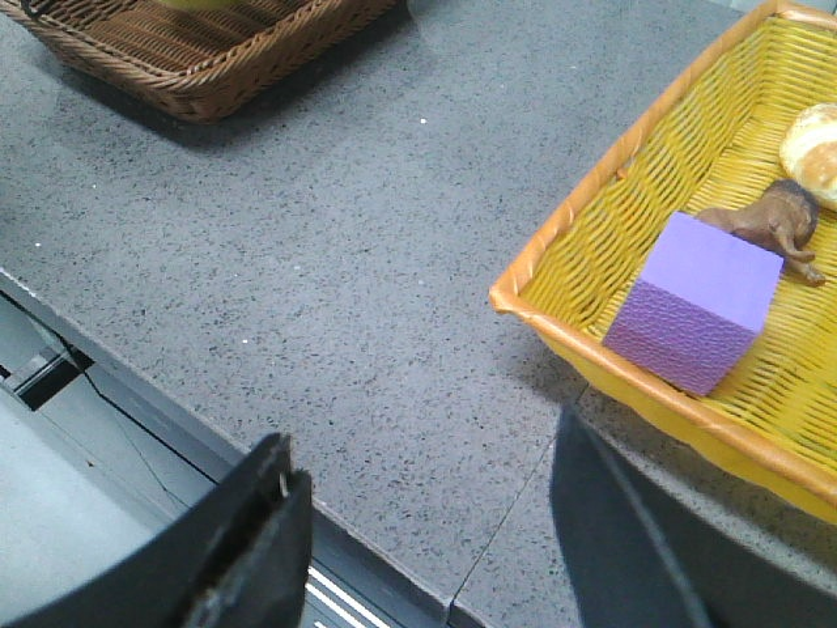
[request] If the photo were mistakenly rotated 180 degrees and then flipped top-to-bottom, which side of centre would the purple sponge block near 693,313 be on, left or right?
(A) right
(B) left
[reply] (B)
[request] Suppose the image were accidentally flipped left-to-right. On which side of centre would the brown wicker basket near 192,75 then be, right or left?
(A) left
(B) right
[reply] (B)
